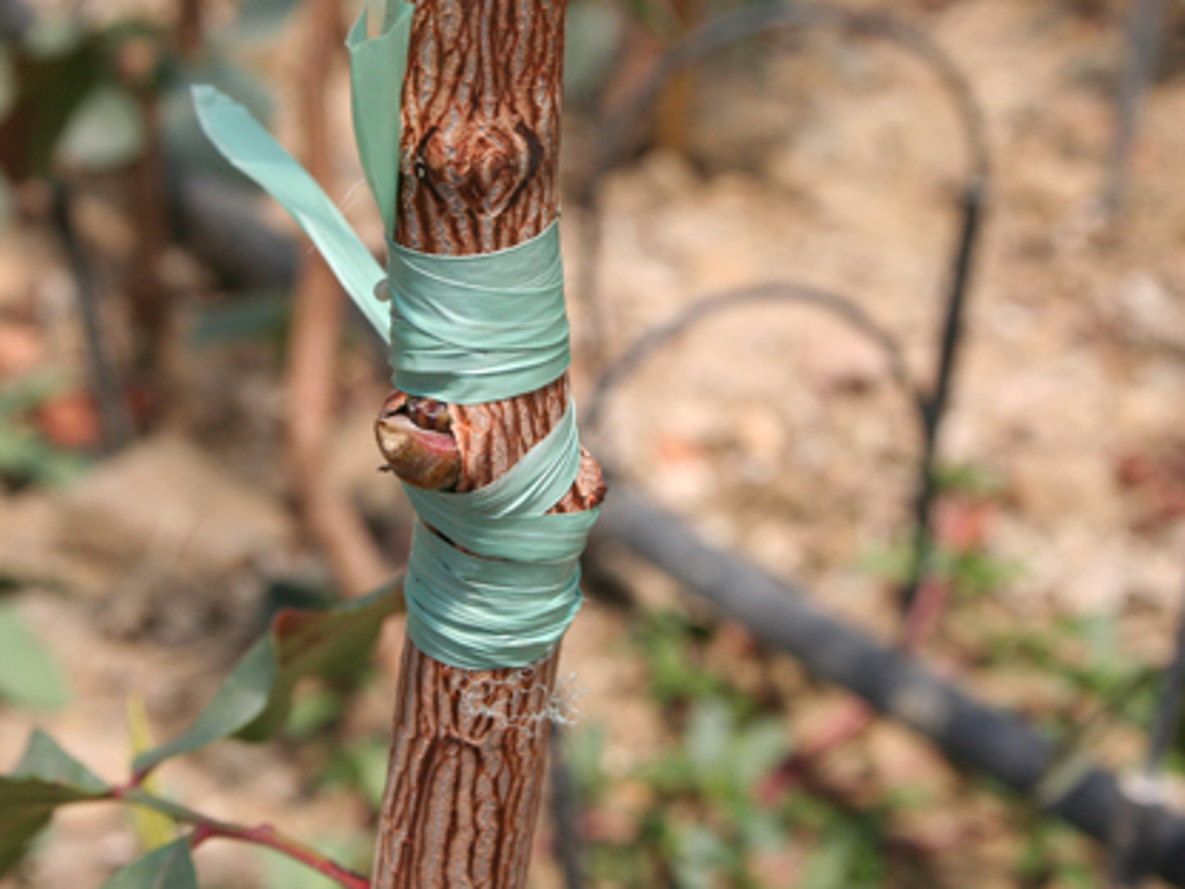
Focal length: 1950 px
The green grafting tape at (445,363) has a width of 24 mm.
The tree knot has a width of 16 mm.
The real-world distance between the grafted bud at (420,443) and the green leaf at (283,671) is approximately 81 mm.
